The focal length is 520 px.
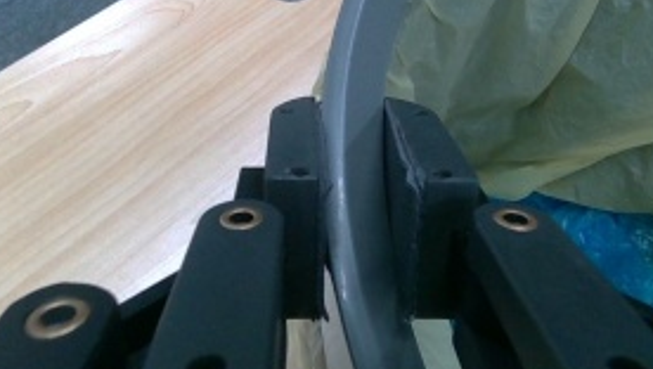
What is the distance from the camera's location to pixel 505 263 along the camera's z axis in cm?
6.8

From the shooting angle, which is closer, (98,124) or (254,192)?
(254,192)

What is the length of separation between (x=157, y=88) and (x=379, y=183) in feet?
1.249

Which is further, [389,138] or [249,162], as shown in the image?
[249,162]

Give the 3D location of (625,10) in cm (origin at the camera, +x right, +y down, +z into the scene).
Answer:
(12.2, -7.1, 20.6)

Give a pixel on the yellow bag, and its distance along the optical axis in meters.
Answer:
[621, 62], 0.219 meters

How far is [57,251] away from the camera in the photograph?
0.375 m

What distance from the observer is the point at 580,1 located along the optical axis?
0.199 m

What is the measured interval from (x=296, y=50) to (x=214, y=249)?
42.0 centimetres

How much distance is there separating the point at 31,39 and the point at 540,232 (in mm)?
1335

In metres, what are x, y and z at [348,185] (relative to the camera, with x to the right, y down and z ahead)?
(0.004, 0.000, 0.094)

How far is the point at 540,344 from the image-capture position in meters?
0.058

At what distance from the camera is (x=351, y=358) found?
8.4cm

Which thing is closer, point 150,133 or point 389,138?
point 389,138

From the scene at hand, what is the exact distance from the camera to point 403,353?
0.086m

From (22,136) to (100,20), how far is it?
0.127 metres

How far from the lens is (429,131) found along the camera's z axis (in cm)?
9.4

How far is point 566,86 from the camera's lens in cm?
23.4
